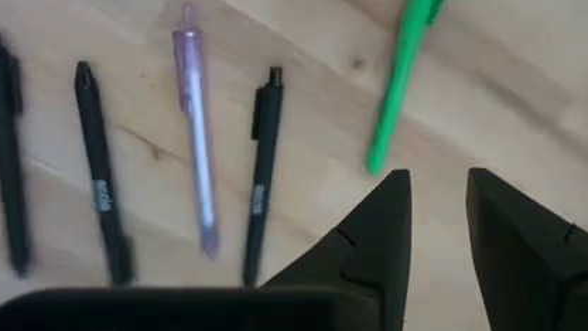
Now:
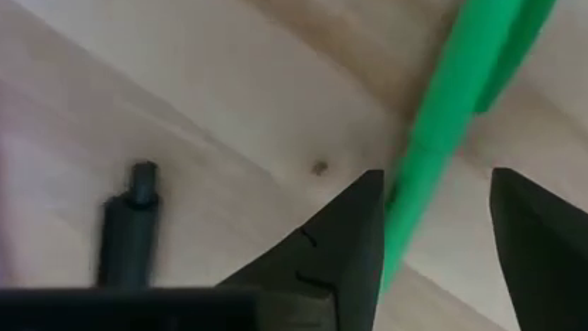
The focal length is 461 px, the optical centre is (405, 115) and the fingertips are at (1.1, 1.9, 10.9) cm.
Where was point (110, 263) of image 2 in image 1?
[260, 122]
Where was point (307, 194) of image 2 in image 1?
[351, 81]
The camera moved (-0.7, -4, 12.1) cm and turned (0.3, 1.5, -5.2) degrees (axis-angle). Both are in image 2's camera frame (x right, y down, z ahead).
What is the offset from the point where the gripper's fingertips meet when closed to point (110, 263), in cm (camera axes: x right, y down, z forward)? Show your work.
Same point in image 1: (260, 122)
Lens distortion: small
With the camera's turn undone = (260, 122) rotated by (-0.3, -1.5, 5.2) degrees = (246, 111)
Parallax in y = 111 - 263 = -152 px
Pixels from centre = 111 - 115 = -4 px
Depth = (focal length * move down - pixels from centre * move ahead) / parallax = (461 * (-4) - (-4) * 12.1) / (-152) = (-1844 - (-48.4)) / (-152) = -1795.6 / (-152) = 11.8 cm
Right of the camera = (x - centre x) * depth / focal length = (110 - 405) * 11.8 / 461 = -7.6 cm
Down from the camera = (y - centre y) * depth / focal length = (263 - 115) * 11.8 / 461 = 3.8 cm
From the fingertips = (right, down, depth) - fingertips = (-7.6, 3.8, 11.8) - (1.1, 1.9, 10.9) = (-8.7, 1.9, 0.9) cm
Between the fingers? no
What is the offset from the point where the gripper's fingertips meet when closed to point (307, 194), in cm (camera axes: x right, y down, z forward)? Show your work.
Same point in image 1: (351, 81)
Lens distortion: small
With the camera's turn undone = (351, 81) rotated by (-0.3, -1.5, 5.2) degrees = (342, 78)
Parallax in y = 78 - 194 = -116 px
Pixels from centre = 78 - 115 = -37 px
Depth = (focal length * move down - pixels from centre * move ahead) / parallax = (461 * (-4) - (-37) * 12.1) / (-116) = (-1844 - (-447.7)) / (-116) = -1396.3 / (-116) = 12.0 cm
Right of the camera = (x - centre x) * depth / focal length = (307 - 405) * 12.0 / 461 = -2.6 cm
Down from the camera = (y - centre y) * depth / focal length = (194 - 115) * 12.0 / 461 = 2.1 cm
From the fingertips = (right, down, depth) - fingertips = (-2.6, 2.1, 12.0) - (1.1, 1.9, 10.9) = (-3.7, 0.2, 1.1) cm
Between the fingers? maybe
